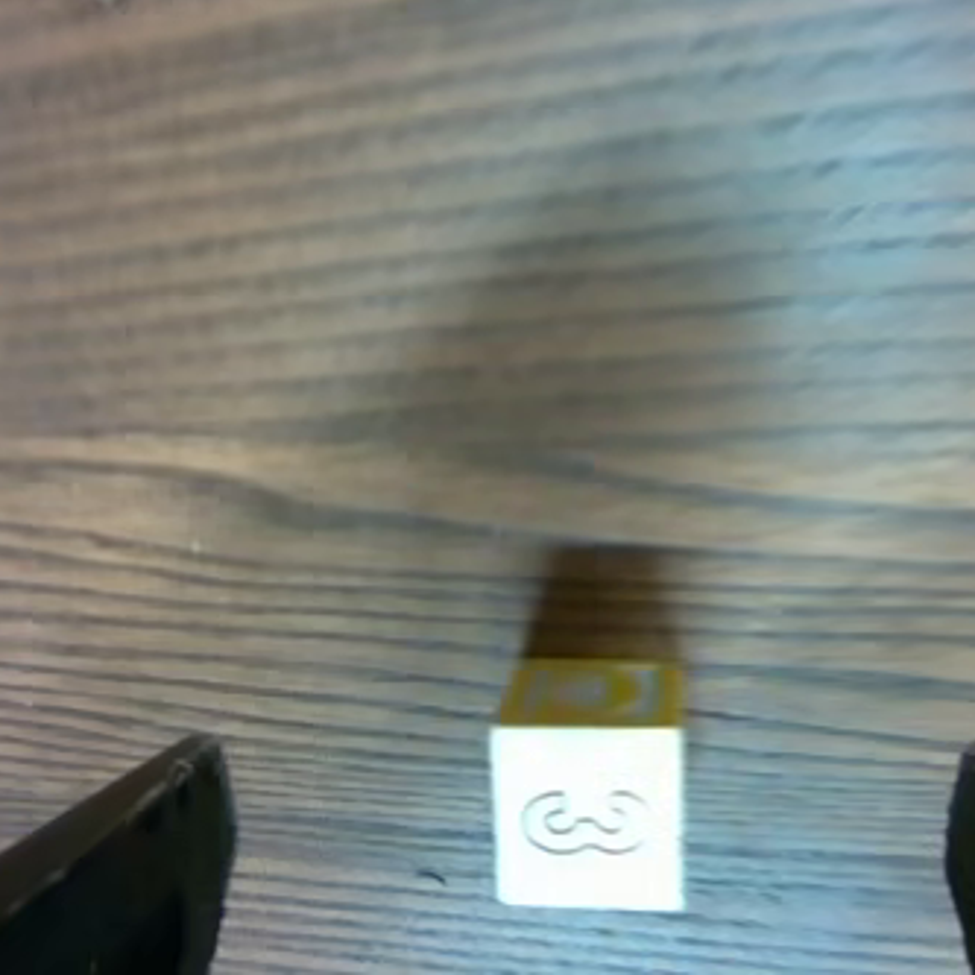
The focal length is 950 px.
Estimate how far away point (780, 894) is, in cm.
17.5
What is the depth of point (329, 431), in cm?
17.3
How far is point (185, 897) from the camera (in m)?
0.084
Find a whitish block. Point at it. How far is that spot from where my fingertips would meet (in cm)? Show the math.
Where the fingertips would meet: at (583, 793), depth ≈ 9.5 cm
Whitish block: at (589, 721), depth ≈ 14.6 cm
Ahead = object depth - fingertip depth = 14.6 - 9.5 = 5.1 cm
Right of the fingertips ≈ 0.1 cm
Down from the fingertips ≈ 0.8 cm
Straight-line distance = √(ahead² + right² + down²) = √(5.1² + 0.1² + 0.8²) = 5.2 cm
